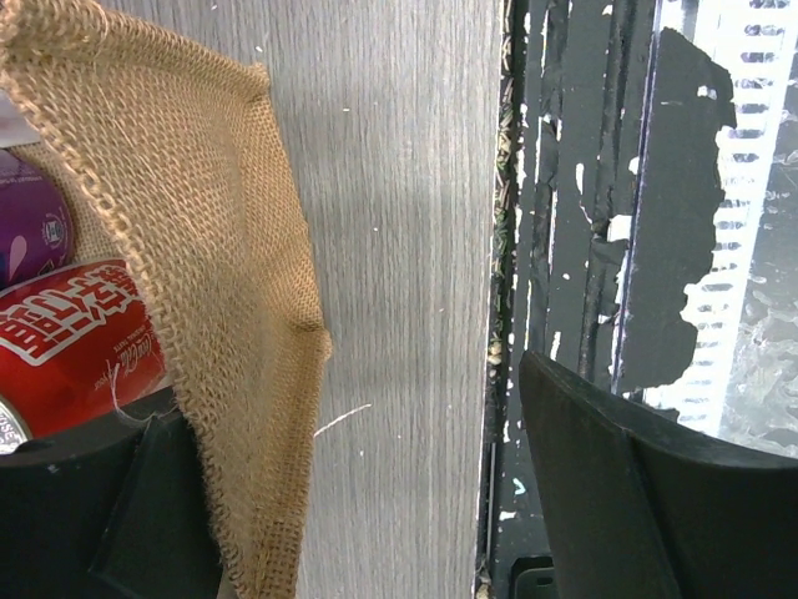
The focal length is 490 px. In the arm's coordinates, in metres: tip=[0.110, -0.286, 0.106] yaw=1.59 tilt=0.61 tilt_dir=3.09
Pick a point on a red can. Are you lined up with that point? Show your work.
Red can: at (69, 343)
Going straight down, the gripper lands at: (384, 281)
Offset right in the image: about -0.103 m
Offset up in the image: about 0.001 m
Image right, in the arm's axes = (cos(yaw), sin(yaw)) = (cos(1.59), sin(1.59)) = (-0.019, 1.000)
Image up, in the arm's axes = (-sin(yaw), cos(yaw)) = (-1.000, -0.019)
Move = offset right * image right + offset up * image up = -0.103 * (-0.019, 1.000) + 0.001 * (-1.000, -0.019) = (0.001, -0.103) m
Goal = tip + move = (0.110, -0.286) + (0.001, -0.103) = (0.111, -0.389) m
Length of the move = sqrt(0.001^2 + (-0.103)^2) = 0.103 m
Lined up (within 0.02 m)? 0.103 >= 0.02, so no
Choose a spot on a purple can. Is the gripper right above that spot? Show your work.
Purple can: at (25, 231)
Going straight down, the gripper lands at: (384, 281)
Offset right in the image: about -0.141 m
Offset up in the image: about 0.031 m
Image right, in the arm's axes = (cos(yaw), sin(yaw)) = (cos(1.59), sin(1.59)) = (-0.019, 1.000)
Image up, in the arm's axes = (-sin(yaw), cos(yaw)) = (-1.000, -0.019)
Move = offset right * image right + offset up * image up = -0.141 * (-0.019, 1.000) + 0.031 * (-1.000, -0.019) = (-0.028, -0.142) m
Goal = tip + move = (0.110, -0.286) + (-0.028, -0.142) = (0.082, -0.428) m
Length of the move = sqrt((-0.028)^2 + (-0.142)^2) = 0.145 m
Lined up (within 0.02 m)? 0.145 >= 0.02, so no
